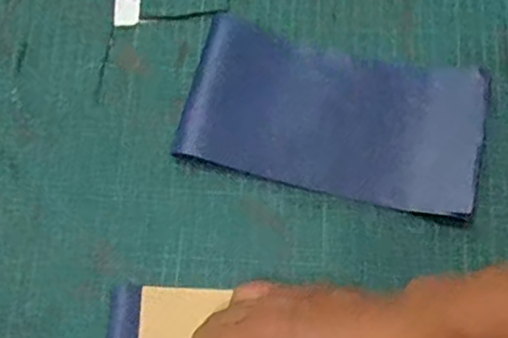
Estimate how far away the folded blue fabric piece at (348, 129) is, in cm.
47.7
